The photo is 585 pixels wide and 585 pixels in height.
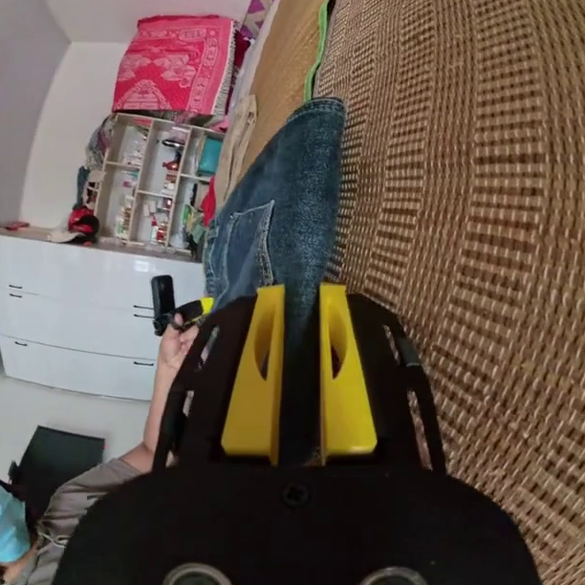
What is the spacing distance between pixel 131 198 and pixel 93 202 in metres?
0.422

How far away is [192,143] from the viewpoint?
2537mm

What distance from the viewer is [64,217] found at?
94.06 inches

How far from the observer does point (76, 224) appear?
222.6cm

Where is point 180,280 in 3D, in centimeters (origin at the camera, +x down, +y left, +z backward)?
(-10.5, 101.4, -234.7)

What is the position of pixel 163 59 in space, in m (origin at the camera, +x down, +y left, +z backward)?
(-2.145, 1.229, -1.814)

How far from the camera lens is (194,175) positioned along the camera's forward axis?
266.1 centimetres

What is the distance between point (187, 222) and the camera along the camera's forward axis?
2.787 metres

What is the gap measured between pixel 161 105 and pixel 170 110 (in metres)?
0.107

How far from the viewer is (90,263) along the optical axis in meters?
2.097

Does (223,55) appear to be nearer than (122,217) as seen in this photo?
Yes

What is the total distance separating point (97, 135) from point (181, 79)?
103.1 centimetres

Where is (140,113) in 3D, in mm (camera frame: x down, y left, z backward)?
(-1782, 1548, -2151)

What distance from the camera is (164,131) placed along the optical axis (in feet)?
7.850

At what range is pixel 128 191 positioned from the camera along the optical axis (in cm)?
254.1

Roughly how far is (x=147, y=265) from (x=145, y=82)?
1.747 m

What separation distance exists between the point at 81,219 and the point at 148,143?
102.8 cm

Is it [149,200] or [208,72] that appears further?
[149,200]

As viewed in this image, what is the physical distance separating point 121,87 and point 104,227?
57.16 inches

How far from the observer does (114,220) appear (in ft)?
8.366
